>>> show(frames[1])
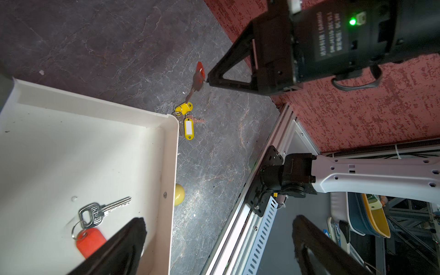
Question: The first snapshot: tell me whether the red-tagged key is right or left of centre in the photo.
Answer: left

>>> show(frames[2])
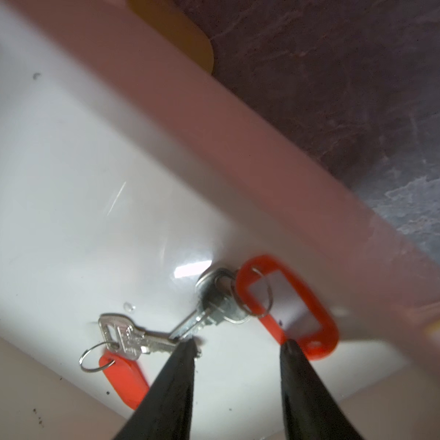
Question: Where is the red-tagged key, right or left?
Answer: right

